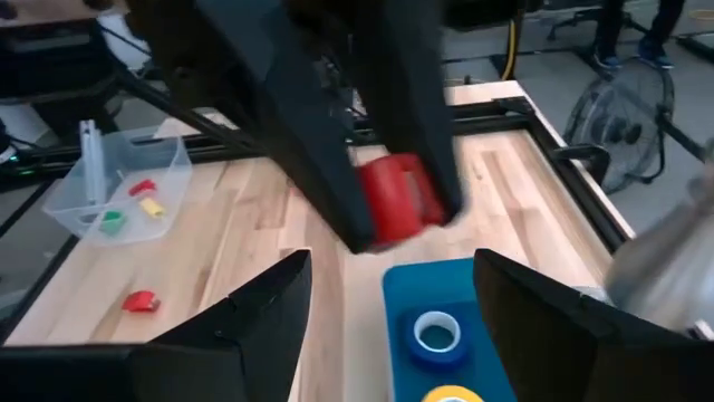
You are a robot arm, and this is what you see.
What's the camera's distance to the small red stapler remover at (393, 200)? Answer: The small red stapler remover at (393, 200) sits about 73 mm away.
What's the camera's distance to pixel (348, 56)? Answer: Pixel (348, 56) sits about 111 mm away.
What's the camera's distance to pixel (561, 64)? Answer: Pixel (561, 64) sits about 2603 mm away.
What's the camera's distance to pixel (278, 143)? Answer: Pixel (278, 143) sits about 82 mm away.
What's the camera's distance to pixel (195, 74)? Answer: Pixel (195, 74) sits about 99 mm away.
What's the camera's distance to pixel (523, 335)? Answer: Pixel (523, 335) sits about 80 mm away.
What depth would a depth sensor at the camera report for pixel (664, 94)? Answer: Its depth is about 1508 mm.
